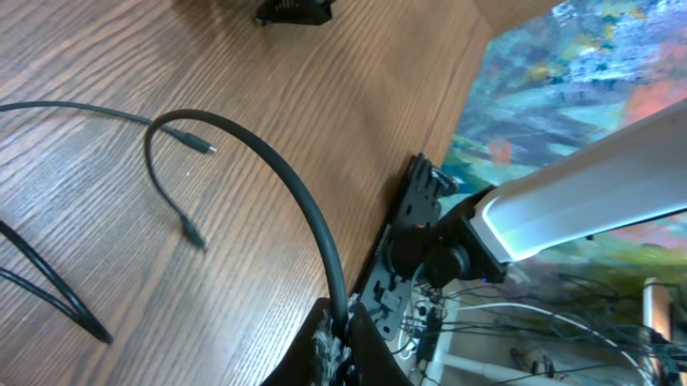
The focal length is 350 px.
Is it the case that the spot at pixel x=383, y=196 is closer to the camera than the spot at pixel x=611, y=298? yes
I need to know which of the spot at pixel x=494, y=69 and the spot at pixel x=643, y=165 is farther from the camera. spot at pixel x=494, y=69
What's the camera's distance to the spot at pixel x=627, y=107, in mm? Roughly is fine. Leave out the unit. 759
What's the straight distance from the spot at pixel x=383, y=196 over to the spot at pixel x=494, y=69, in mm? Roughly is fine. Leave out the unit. 545
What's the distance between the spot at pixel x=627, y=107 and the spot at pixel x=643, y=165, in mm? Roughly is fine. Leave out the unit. 729
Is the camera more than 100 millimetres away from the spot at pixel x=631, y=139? yes
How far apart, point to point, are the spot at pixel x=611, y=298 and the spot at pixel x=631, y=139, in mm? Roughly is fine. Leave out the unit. 1514
